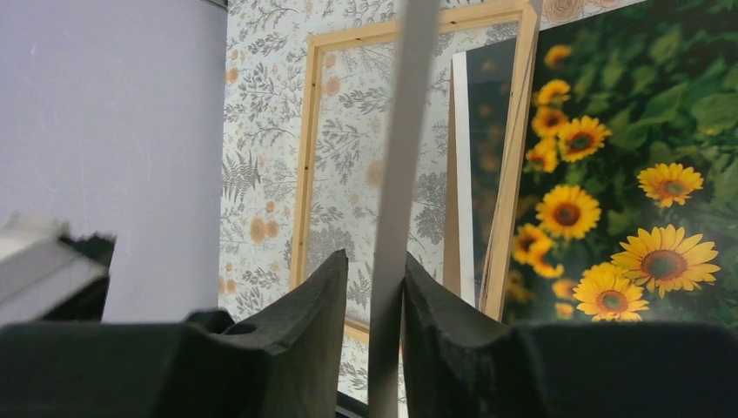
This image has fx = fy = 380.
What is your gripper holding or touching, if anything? Apparently a long, pale strip
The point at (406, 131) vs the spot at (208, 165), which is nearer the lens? the point at (406, 131)
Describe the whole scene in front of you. Your dark gripper fingers are at the bottom, with a long, blurry, pale strip between them reaching to the top of the view. Beyond them is a surface covered in a white leaf-and-flower pattern, with a light wooden frame lying on it and a sunflower picture on the right. A plain pale grey area fills the left side, where a blurry white and black object also shows.
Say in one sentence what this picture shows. A dark gripper is over a table with a patterned floral covering, a thin wooden frame and a picture of sunflowers, with a blurry pale strip running up through the middle of the view.
